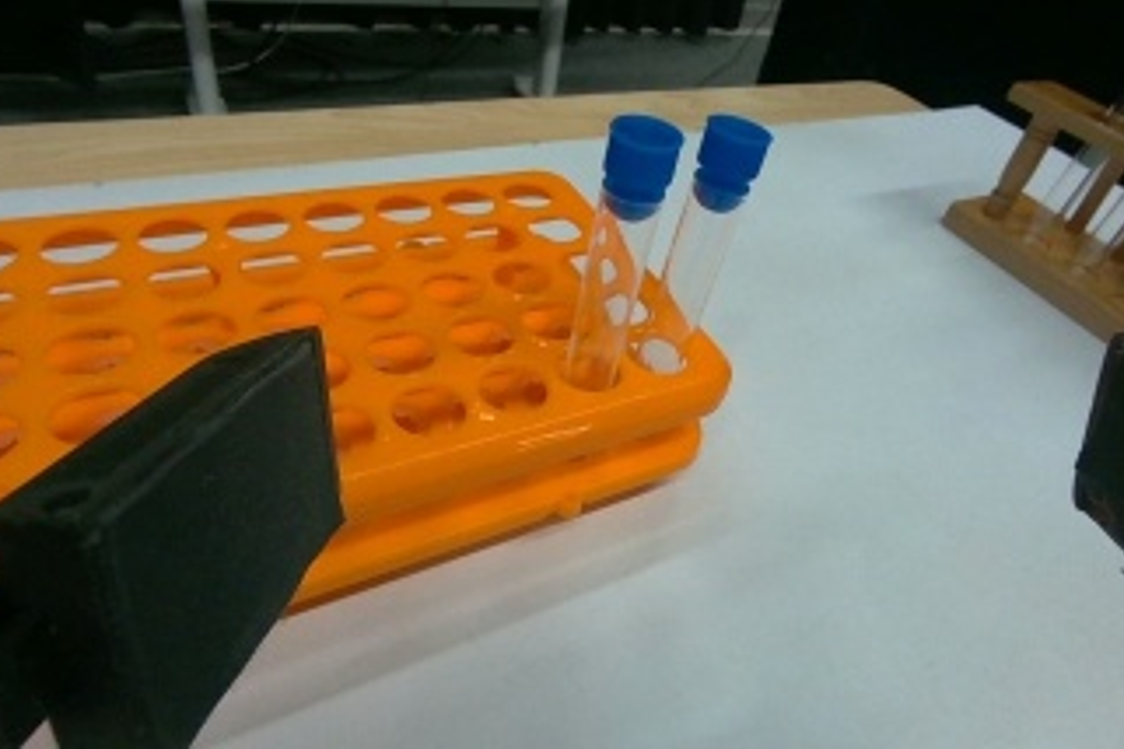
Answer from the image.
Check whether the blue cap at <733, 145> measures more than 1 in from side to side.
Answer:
No
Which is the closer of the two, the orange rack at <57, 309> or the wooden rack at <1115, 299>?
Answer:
The orange rack
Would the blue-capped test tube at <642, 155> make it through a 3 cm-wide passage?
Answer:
Yes
